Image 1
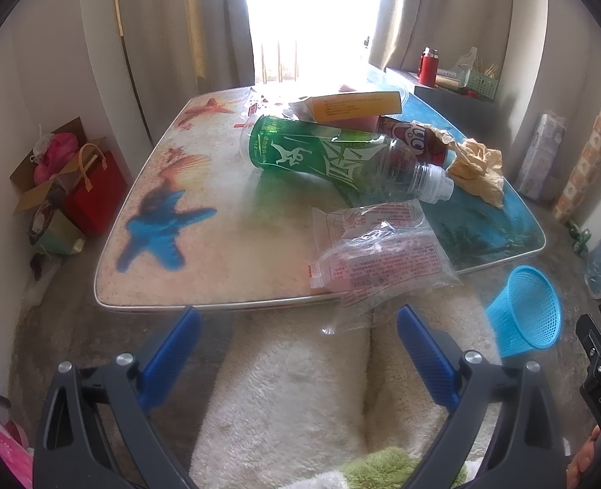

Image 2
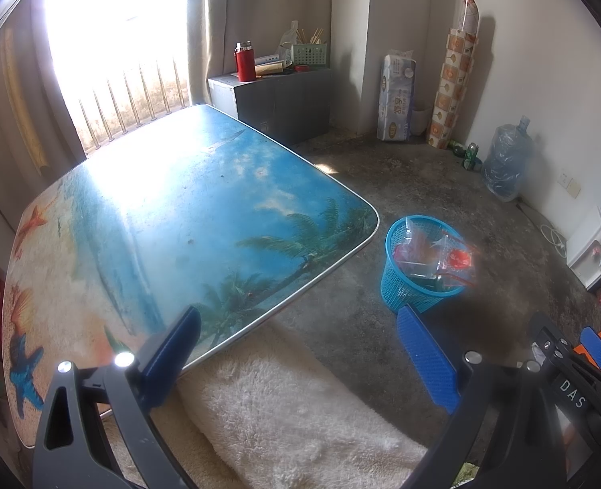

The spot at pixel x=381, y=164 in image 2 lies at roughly 1.157m from the camera.
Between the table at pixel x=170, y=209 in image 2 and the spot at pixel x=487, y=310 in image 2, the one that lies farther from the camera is the spot at pixel x=487, y=310 in image 2.
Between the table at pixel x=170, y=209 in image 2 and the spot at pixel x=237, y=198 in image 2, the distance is 0.090m.
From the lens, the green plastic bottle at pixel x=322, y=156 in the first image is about 0.233m away.
